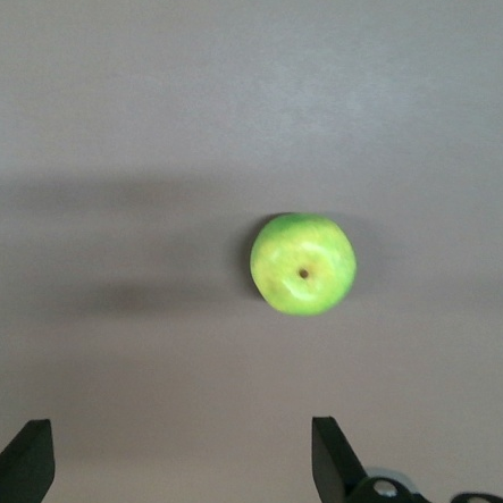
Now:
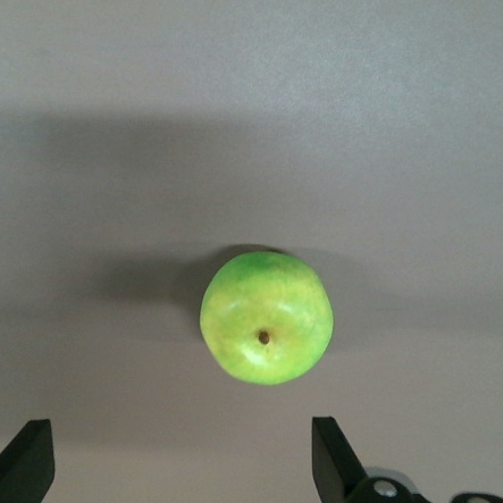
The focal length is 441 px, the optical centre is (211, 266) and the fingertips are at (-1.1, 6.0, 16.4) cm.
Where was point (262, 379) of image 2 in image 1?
[305, 309]
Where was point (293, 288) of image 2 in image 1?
[324, 232]
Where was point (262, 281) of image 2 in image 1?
[300, 228]
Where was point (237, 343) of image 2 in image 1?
[284, 280]
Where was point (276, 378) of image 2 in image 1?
[316, 306]
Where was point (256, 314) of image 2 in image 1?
[297, 254]
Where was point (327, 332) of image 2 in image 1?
[353, 266]
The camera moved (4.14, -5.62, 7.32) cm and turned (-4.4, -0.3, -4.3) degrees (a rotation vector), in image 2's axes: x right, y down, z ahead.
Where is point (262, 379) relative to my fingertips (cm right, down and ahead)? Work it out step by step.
In image 1: (305, 309)
Lens distortion: small
Corrected for the turn = (305, 309) rotated by (4.4, 0.3, 4.3) degrees = (305, 282)
Parallax in y = 282 - 379 = -97 px
Pixels from centre = 282 - 266 = 16 px
Depth = (focal length * move down - pixels from centre * move ahead) / parallax = (441 * (-5.62) - 16 * 7.32) / (-97) = (-2478.42 - 117.12) / (-97) = -2595.54 / (-97) = 26.8 cm
Right of the camera = (x - centre x) * depth / focal length = (262 - 211) * 26.8 / 441 = 3.1 cm
Down from the camera = (y - centre y) * depth / focal length = (379 - 266) * 26.8 / 441 = 6.9 cm
Offset = (right, down, depth) - fingertips = (3.1, 6.9, 26.8) - (-1.1, 6.0, 16.4) = (4.2, 0.9, 10.4) cm
Between the fingers? no
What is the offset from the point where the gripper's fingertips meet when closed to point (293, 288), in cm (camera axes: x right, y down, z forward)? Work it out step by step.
In image 1: (324, 232)
Lens distortion: small
Corrected for the turn = (324, 232) rotated by (4.4, 0.3, 4.3) degrees = (331, 206)
Parallax in y = 206 - 288 = -82 px
Pixels from centre = 206 - 266 = -60 px
Depth = (focal length * move down - pixels from centre * move ahead) / parallax = (441 * (-5.62) - (-60) * 7.32) / (-82) = (-2478.42 - (-439.2)) / (-82) = -2039.22 / (-82) = 24.9 cm
Right of the camera = (x - centre x) * depth / focal length = (293 - 211) * 24.9 / 441 = 4.6 cm
Down from the camera = (y - centre y) * depth / focal length = (288 - 266) * 24.9 / 441 = 1.2 cm
Offset = (right, down, depth) - fingertips = (4.6, 1.2, 24.9) - (-1.1, 6.0, 16.4) = (5.7, -4.8, 8.5) cm
Between the fingers? no
